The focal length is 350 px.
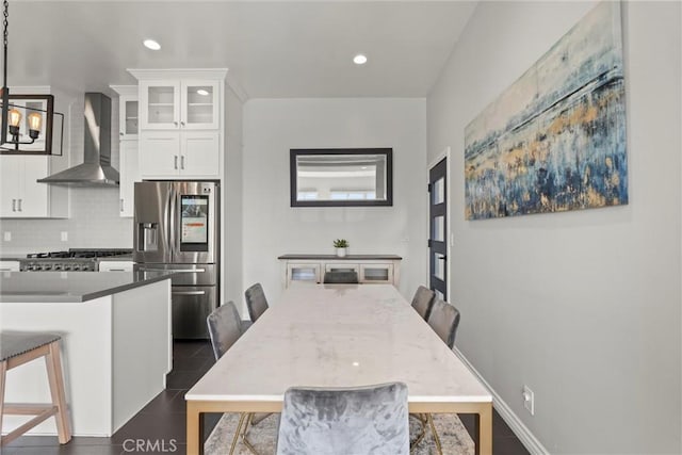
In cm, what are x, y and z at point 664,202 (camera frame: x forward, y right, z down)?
(103, 96, -7)

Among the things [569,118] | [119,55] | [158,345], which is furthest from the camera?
[119,55]

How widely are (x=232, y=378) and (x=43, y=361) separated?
1.66m

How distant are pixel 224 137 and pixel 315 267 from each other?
71.7 inches

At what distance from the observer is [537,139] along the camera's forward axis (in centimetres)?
172

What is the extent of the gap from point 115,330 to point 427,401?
6.17ft

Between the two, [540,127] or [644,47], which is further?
[540,127]

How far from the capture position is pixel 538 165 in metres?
1.71

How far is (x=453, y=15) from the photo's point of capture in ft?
9.03

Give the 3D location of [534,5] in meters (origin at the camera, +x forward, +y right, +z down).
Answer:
(1.81, 1.01, -1.16)

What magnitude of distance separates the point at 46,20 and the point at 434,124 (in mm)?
3775

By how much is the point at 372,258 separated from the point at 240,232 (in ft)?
5.65

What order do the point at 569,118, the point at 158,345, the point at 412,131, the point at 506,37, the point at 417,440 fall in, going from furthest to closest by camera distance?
the point at 412,131
the point at 158,345
the point at 506,37
the point at 417,440
the point at 569,118

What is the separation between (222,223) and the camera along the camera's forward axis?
12.5 feet

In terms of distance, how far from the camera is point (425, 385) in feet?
3.42

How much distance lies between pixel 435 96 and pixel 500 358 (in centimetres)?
298

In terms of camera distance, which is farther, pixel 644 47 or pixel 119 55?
pixel 119 55

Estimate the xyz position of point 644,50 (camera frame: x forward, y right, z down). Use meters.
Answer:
(1.11, 0.97, -0.56)

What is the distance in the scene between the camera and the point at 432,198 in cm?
427

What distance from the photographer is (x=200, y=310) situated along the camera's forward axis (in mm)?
3740

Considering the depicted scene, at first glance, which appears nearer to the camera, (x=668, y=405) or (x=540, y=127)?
(x=668, y=405)

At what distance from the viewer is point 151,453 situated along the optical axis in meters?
1.86

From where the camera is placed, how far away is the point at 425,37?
3088 mm
